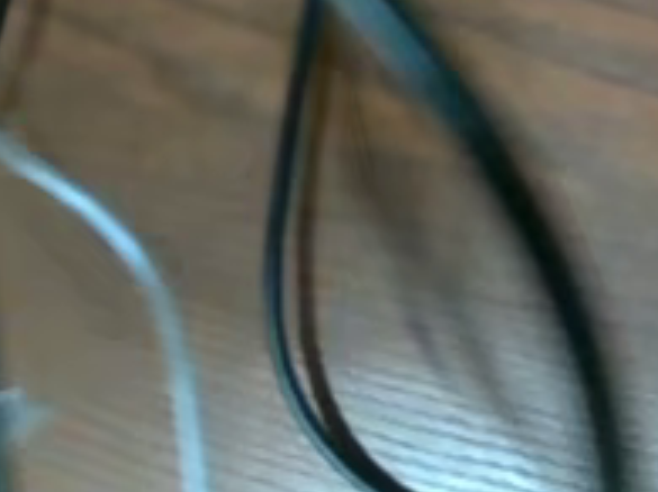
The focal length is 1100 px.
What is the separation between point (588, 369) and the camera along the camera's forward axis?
227mm

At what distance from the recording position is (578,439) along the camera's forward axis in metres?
0.229

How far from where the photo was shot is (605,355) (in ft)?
0.741

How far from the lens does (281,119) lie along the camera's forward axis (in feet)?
0.833

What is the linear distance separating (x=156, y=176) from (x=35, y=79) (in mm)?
43

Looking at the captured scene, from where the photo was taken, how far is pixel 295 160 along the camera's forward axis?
9.96 inches

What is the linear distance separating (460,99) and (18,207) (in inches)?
4.76

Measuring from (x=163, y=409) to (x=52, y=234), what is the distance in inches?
2.11

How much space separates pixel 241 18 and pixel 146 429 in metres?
0.103

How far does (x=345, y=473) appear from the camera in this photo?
0.824 ft

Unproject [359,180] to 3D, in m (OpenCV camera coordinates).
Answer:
(0.007, -0.014, 0.247)

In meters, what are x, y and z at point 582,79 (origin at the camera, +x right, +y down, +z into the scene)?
(0.051, -0.033, 0.226)

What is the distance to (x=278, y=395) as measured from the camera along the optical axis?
0.845ft

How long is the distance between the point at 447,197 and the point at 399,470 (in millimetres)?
62

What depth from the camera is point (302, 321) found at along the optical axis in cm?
25.4

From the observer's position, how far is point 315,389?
0.254 meters

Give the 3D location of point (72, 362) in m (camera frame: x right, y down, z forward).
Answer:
(-0.066, 0.030, 0.281)

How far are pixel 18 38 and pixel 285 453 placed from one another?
125mm
